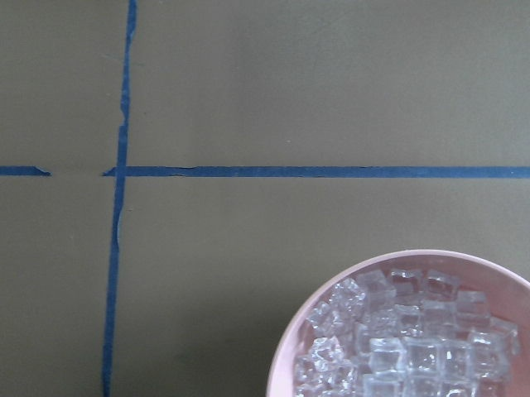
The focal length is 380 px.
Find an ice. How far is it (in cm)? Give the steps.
Location: (440, 285)
Opposite edges: (436, 299), (444, 273)
Span in the image = √((444 - 436)² + (299 - 273)²) = 27 px
Actual span ≈ 2.0 cm
Depth = focal length × actual span / span in the image = 380 × 2.0 / 27 = 28.1 cm
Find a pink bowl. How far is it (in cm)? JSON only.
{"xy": [507, 289], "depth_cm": 25.3}
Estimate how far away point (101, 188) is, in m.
0.376
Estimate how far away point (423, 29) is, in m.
0.352
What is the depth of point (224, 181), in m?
0.363
